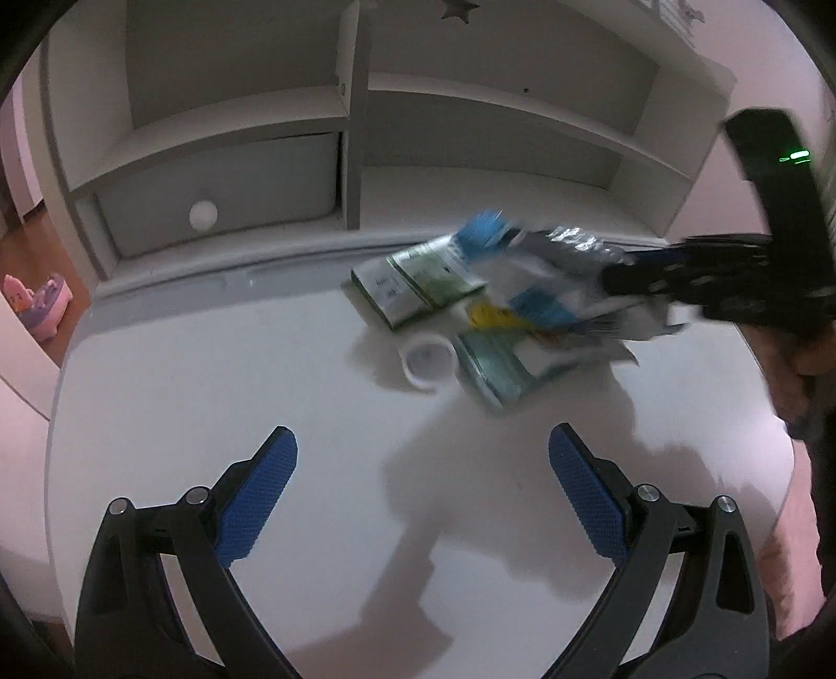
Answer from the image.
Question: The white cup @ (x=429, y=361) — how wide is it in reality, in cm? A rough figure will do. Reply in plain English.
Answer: The real-world width of the white cup @ (x=429, y=361) is close to 4 centimeters.

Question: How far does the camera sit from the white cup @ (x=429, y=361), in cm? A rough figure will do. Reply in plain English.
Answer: The white cup @ (x=429, y=361) has a depth from the camera of 20 centimeters.

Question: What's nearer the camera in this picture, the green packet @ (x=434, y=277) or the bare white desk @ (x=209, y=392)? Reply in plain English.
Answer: Comparing the green packet @ (x=434, y=277) and the bare white desk @ (x=209, y=392), the smaller distance from the camera belongs to the bare white desk.

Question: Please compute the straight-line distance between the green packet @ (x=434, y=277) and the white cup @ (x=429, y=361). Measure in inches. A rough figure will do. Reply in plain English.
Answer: The 3D distance between the green packet @ (x=434, y=277) and the white cup @ (x=429, y=361) comes to 3 inches.

